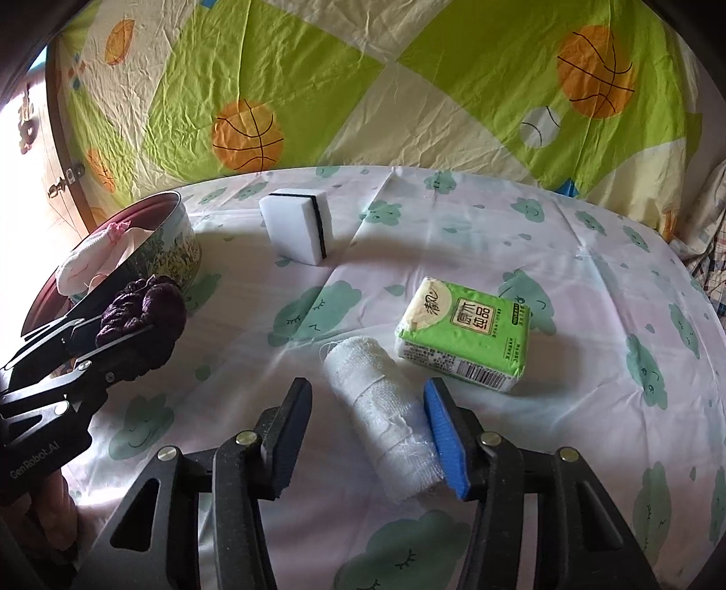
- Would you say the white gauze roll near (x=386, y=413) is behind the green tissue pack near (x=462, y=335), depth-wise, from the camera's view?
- no
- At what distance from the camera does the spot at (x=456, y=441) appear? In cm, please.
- 7.5 cm
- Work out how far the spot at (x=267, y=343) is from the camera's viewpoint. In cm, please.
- 17.0 cm
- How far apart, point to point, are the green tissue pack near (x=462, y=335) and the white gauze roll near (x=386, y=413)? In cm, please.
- 5.5 cm
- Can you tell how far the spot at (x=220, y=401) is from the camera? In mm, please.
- 142 mm
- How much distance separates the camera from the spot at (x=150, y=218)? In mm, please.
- 289 mm
